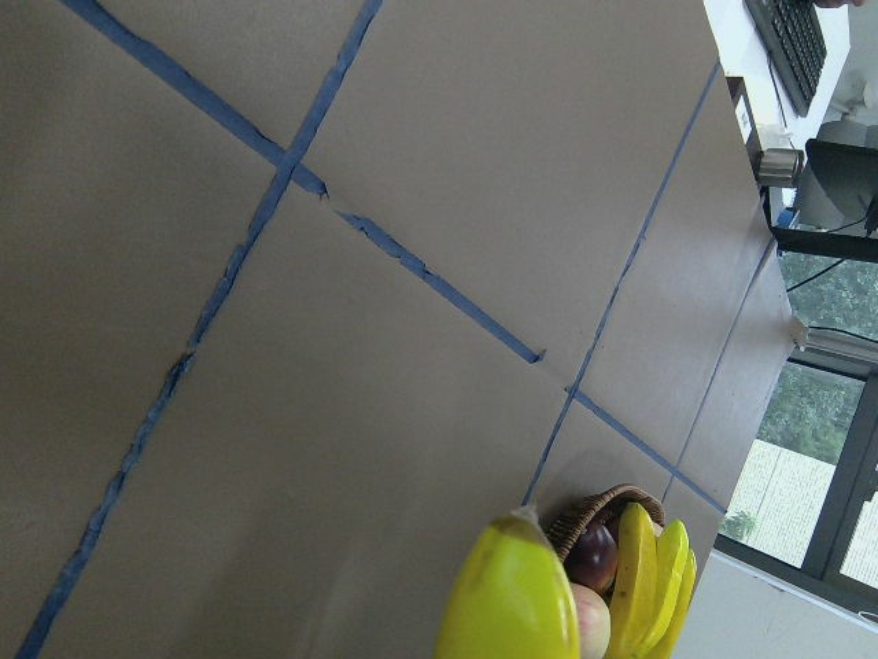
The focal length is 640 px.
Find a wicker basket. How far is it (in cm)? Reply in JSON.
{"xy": [563, 538], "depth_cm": 61.8}
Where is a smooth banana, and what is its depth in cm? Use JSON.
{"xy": [672, 545], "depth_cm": 69.0}
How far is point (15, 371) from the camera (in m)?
0.26
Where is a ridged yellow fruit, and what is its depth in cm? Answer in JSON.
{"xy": [633, 603], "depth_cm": 65.1}
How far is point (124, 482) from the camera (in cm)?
30.4
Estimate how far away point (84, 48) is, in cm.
24.7
